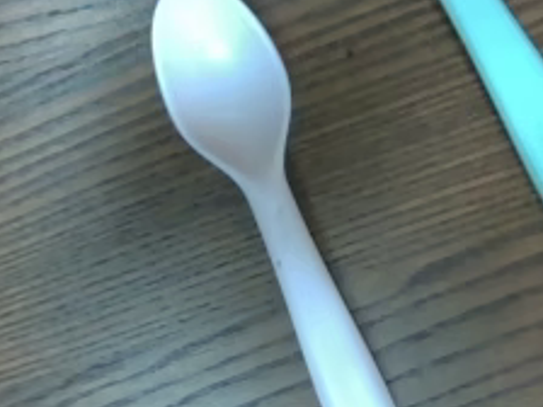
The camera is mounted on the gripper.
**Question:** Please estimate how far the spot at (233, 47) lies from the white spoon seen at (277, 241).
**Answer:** About 0.058 m, straight-line.

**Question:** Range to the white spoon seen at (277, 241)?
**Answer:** The camera is 0.227 m from the white spoon seen at (277, 241).

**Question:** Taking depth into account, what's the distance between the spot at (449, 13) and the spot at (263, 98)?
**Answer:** roughly 0.054 m

